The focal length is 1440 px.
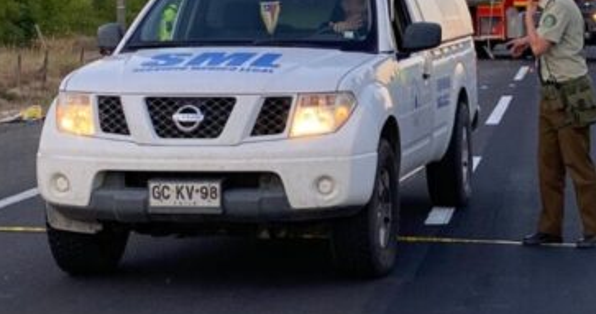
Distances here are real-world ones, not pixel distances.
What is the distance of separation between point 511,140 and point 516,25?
6.34 metres

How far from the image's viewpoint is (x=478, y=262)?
8580 mm

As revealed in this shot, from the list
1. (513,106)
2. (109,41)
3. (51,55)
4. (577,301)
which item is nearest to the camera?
(577,301)

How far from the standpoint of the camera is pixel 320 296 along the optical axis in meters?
7.69

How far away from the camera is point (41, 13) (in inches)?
2436

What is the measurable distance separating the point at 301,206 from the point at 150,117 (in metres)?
0.92

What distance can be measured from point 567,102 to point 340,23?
1554 mm

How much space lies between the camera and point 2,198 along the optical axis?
1184cm

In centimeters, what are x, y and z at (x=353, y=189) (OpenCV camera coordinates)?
(29, 17, 758)

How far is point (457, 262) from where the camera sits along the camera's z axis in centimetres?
858

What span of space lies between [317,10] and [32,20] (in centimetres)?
5299

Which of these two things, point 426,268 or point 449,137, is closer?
point 426,268

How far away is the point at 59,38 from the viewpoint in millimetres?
58508

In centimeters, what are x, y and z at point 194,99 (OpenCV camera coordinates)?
(-53, -30, 751)

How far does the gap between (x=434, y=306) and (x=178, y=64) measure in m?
1.91

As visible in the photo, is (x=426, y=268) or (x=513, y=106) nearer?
(x=426, y=268)

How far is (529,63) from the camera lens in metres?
36.9

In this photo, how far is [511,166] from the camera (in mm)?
13627

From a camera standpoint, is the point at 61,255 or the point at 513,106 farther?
the point at 513,106

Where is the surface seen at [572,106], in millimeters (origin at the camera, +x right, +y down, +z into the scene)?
(1744, -325, 9060)

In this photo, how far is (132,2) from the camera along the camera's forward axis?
72.9 m

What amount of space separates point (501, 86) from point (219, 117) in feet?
66.8

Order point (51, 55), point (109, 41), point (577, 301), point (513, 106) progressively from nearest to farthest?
point (577, 301)
point (109, 41)
point (513, 106)
point (51, 55)
